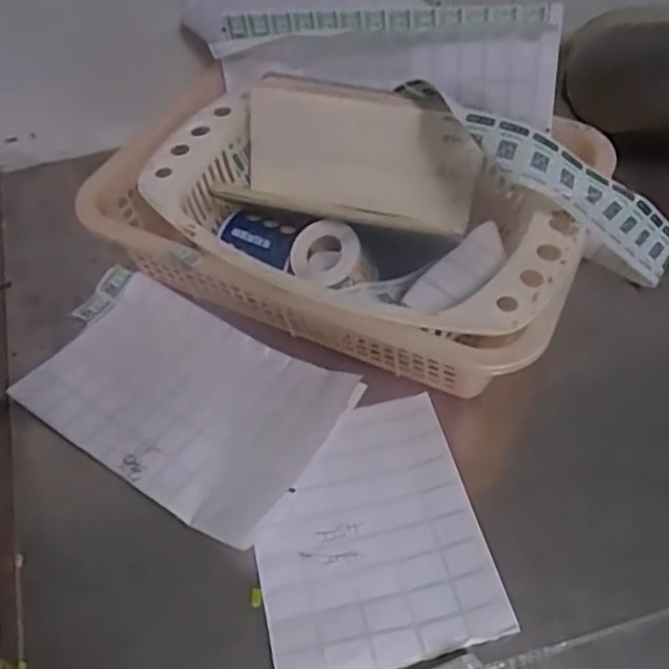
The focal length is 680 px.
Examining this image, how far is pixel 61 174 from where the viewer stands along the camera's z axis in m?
0.629

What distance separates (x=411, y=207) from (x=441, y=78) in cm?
9.8

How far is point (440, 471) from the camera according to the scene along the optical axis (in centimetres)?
45.4

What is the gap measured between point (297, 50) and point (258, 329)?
0.222 metres

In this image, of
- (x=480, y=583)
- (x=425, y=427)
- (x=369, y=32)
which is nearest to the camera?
(x=480, y=583)

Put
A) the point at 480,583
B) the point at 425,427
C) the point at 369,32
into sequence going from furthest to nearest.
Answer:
the point at 369,32 > the point at 425,427 > the point at 480,583

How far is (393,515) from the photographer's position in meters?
0.438

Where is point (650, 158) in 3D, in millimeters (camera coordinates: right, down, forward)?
(276, -153, 597)

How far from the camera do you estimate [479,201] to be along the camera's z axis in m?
0.527

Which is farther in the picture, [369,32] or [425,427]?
[369,32]

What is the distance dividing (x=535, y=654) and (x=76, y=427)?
327 mm

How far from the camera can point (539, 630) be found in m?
0.397

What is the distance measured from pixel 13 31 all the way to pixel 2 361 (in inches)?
10.03

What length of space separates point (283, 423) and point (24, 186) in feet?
1.191

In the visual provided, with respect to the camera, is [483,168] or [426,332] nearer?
[426,332]

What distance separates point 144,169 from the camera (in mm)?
494

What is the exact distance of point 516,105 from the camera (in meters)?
0.512

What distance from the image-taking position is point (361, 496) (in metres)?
0.446

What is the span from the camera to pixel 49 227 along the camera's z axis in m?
0.584

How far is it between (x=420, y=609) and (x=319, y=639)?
0.201 feet

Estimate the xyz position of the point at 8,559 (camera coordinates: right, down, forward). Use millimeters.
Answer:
(-201, 139, 422)

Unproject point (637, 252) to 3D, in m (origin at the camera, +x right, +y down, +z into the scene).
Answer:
(0.219, -0.059, 0.494)

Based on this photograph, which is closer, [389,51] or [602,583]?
[602,583]
